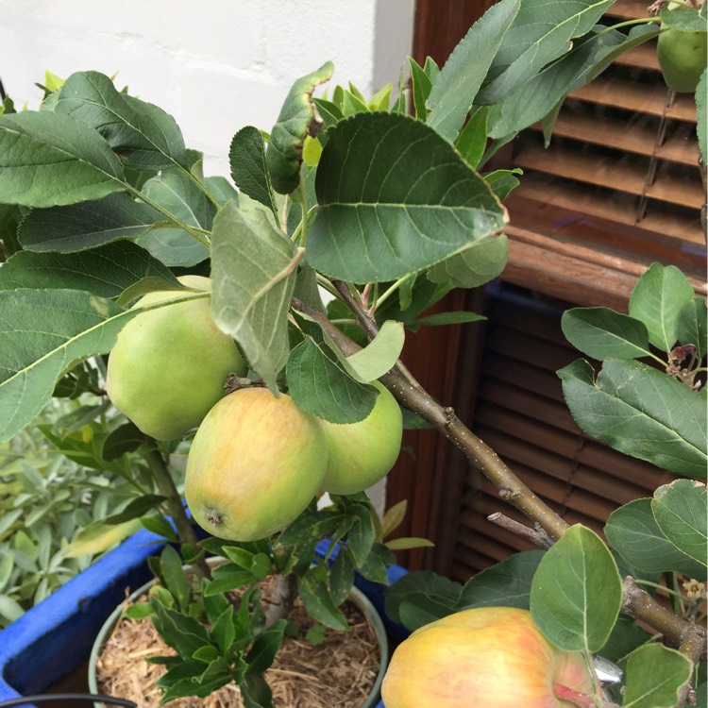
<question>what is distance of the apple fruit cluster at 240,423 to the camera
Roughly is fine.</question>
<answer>50 centimetres, roughly.</answer>
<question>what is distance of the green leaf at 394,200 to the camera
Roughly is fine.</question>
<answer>43 centimetres, roughly.</answer>
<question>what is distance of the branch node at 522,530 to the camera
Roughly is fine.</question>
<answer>51 centimetres, roughly.</answer>
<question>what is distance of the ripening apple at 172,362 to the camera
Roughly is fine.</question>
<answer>51 centimetres, roughly.</answer>
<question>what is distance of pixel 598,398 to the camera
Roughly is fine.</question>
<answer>57 centimetres, roughly.</answer>
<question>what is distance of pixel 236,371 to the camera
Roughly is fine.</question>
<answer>53 centimetres, roughly.</answer>
